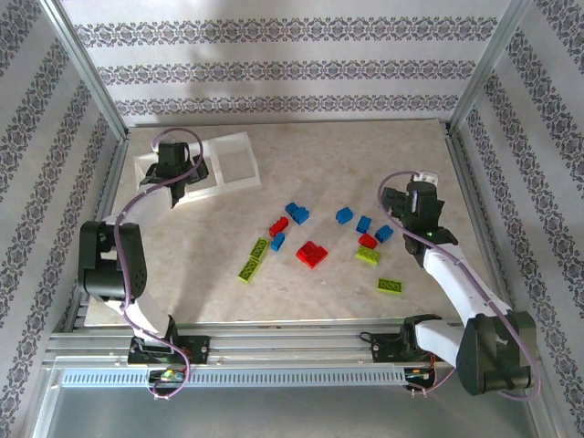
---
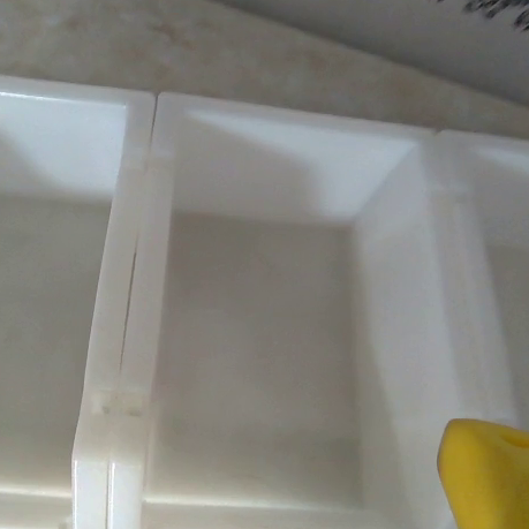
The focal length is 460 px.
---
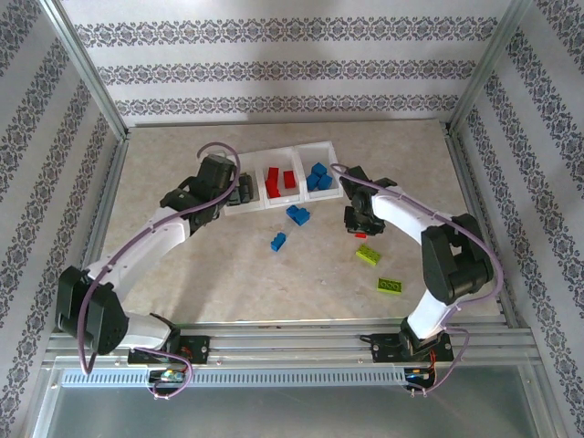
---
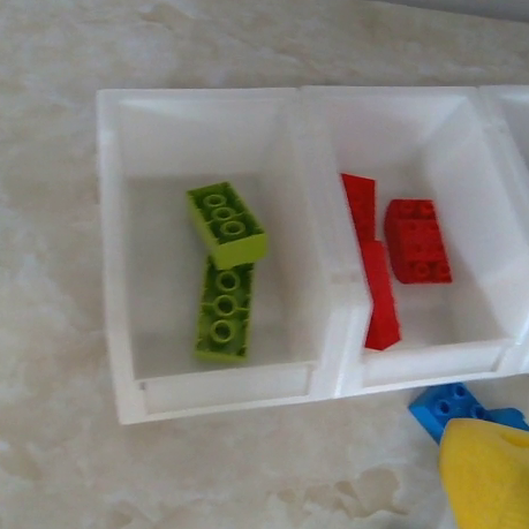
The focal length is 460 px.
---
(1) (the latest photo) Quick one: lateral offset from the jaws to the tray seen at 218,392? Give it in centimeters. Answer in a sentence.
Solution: I need to move sideways to line up with the tray seen at 218,392, and the move is 0.3 centimeters to the right.
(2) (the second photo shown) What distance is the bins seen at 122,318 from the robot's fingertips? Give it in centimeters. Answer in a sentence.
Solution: Measured at the fingertips, my distance to the bins seen at 122,318 is 6.8 centimeters.
